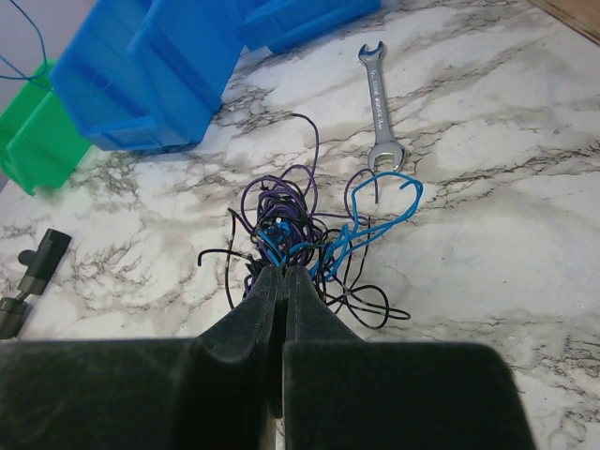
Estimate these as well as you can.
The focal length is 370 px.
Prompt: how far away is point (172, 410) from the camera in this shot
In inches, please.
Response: Looks like 1.2 inches.

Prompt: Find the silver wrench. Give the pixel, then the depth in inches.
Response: (377, 101), 12.2 inches

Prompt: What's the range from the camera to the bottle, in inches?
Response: I can't see the bottle here.

